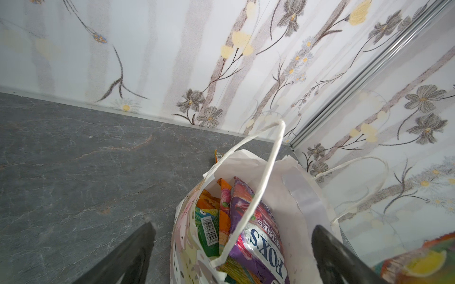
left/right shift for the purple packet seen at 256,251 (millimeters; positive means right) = 32
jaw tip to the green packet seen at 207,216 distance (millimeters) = 168
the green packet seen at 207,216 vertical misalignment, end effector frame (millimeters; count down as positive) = 122
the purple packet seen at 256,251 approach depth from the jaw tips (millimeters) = 60
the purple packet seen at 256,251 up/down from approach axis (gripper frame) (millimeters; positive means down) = 123
